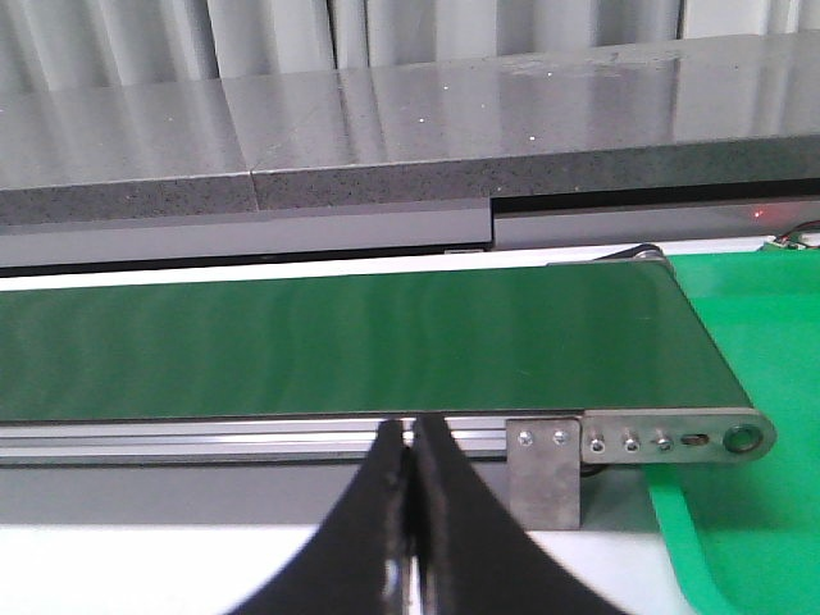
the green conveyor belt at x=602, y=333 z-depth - 13.5 in.
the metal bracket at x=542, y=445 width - 1.3 in.
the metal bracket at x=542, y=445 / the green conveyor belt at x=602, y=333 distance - 3.2 in.
